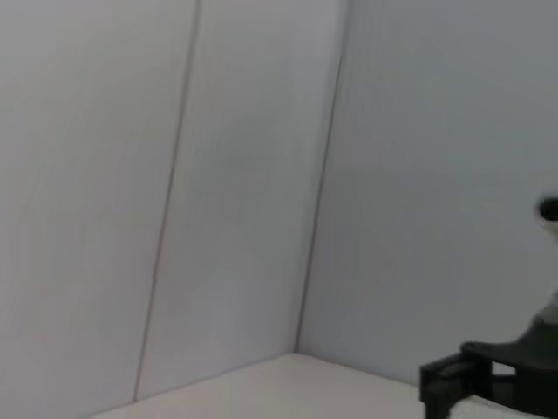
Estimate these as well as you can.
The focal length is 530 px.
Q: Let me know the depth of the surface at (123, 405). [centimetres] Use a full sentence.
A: The camera sees the surface at (123, 405) at a depth of 57.3 cm.
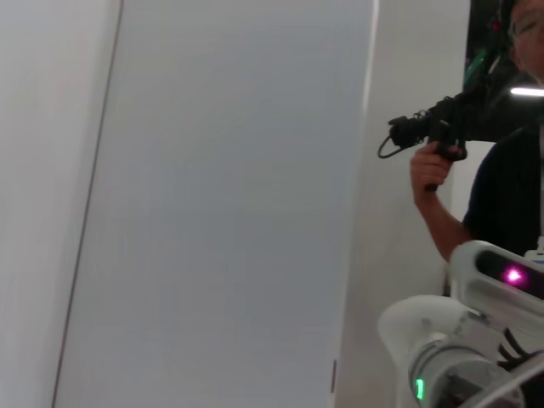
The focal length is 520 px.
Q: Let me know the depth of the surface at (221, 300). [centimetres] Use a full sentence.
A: The camera sees the surface at (221, 300) at a depth of 74.1 cm.
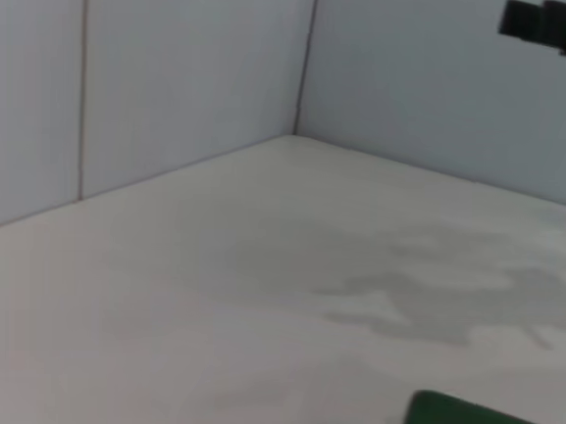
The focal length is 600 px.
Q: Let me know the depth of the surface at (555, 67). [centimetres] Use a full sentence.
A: The camera sees the surface at (555, 67) at a depth of 66.3 cm.
